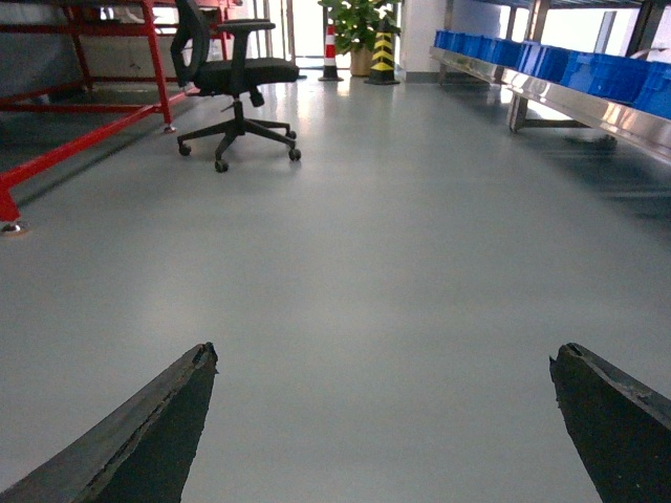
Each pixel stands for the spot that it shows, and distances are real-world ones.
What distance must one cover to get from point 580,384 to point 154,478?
0.09m

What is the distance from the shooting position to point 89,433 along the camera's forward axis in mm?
71

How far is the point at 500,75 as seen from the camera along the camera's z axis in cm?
245.5

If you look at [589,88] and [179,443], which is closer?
[179,443]

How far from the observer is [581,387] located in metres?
0.09

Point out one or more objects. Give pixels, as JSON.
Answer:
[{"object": "plant", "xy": [356, 25]}]

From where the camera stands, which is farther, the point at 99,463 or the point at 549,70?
the point at 549,70

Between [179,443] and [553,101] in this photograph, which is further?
[553,101]

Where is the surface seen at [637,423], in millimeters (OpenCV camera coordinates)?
(52, 28, 73)

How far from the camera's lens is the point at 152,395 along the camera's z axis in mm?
80

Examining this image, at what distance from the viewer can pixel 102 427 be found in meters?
0.07

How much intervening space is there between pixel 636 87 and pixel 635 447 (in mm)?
1964

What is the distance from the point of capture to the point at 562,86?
1.81 meters

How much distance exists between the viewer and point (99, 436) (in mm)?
71

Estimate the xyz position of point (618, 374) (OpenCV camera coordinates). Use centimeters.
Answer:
(5.6, 2.3, 8.4)

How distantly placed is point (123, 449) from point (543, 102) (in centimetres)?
227.8

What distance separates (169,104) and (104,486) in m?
2.89

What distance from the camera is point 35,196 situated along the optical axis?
1.72 metres
